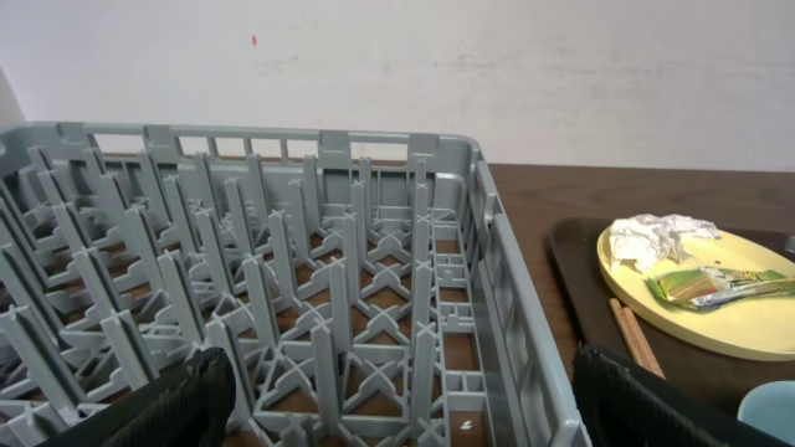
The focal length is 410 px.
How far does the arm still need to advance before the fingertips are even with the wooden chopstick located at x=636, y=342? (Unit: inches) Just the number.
6.5

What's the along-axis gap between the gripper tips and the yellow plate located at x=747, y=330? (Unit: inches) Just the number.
7.2

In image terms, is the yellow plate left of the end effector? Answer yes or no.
No

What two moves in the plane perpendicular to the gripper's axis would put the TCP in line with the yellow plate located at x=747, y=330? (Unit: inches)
11.0 to the right, 5.8 down

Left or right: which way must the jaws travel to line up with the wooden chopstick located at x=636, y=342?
right

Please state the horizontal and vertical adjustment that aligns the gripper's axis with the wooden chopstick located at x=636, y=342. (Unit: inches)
7.1 to the right, 5.7 down

